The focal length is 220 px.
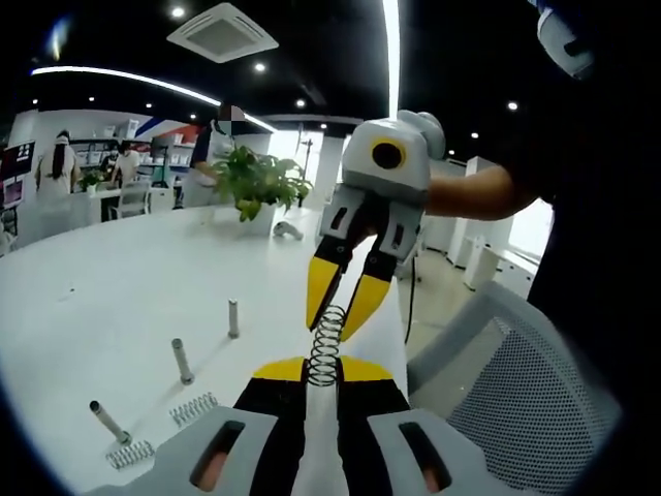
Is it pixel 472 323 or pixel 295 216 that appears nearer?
pixel 472 323

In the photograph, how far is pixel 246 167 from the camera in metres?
0.695

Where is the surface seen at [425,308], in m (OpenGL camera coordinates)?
(1.182, -0.636, -2.438)

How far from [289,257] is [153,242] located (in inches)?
17.42

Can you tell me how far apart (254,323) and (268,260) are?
27.5 centimetres

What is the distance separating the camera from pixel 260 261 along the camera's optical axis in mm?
546

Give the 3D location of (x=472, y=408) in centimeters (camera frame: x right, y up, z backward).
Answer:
(15.5, -16.3, -15.3)

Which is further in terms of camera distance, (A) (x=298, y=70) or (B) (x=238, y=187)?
(A) (x=298, y=70)

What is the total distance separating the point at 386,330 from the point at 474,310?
0.162m

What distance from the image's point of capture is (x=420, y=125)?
0.151 metres

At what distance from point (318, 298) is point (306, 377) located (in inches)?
2.36

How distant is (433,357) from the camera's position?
0.843 ft

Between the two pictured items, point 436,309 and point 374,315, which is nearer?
point 374,315

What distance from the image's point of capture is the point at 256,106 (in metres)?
4.185

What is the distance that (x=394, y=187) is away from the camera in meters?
0.173

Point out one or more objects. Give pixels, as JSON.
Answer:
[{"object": "spring", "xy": [325, 347]}]

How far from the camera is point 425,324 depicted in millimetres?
2071

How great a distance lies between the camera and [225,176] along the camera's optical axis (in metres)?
0.707
